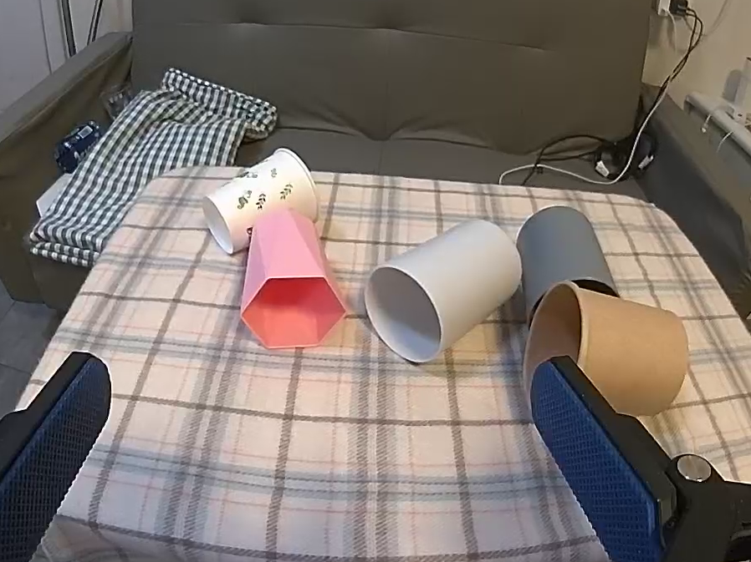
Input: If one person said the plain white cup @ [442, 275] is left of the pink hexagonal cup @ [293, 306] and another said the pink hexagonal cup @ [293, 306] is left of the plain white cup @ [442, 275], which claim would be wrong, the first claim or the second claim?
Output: The first claim.
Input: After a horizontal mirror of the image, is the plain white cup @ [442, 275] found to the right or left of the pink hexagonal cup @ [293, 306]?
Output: Left.
